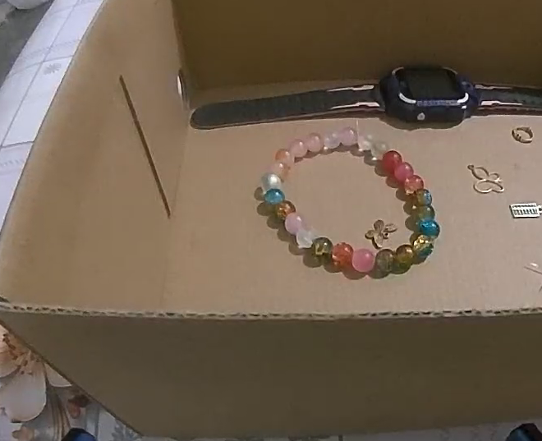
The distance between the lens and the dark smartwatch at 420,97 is 26.8 cm.
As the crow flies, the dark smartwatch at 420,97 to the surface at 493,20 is 6.8 cm.
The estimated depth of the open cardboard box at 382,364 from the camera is 10.9 cm.
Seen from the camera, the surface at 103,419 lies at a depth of 18.8 cm.
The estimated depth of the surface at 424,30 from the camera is 26.9 cm.
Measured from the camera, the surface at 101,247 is 15.6 cm away.
